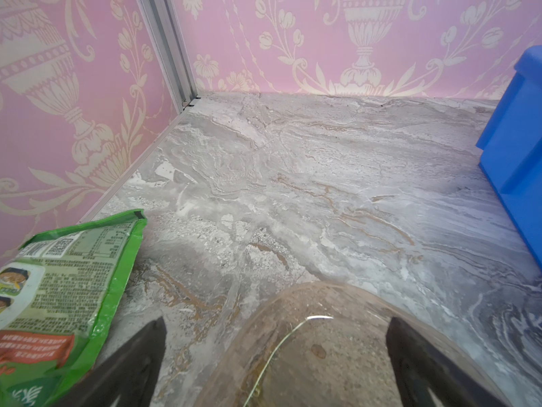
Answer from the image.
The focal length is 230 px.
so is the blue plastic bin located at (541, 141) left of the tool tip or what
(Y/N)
N
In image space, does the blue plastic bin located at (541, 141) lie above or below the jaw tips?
above
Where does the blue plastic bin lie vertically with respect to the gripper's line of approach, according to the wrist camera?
up: 5 cm
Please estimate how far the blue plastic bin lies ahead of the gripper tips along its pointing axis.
9 cm
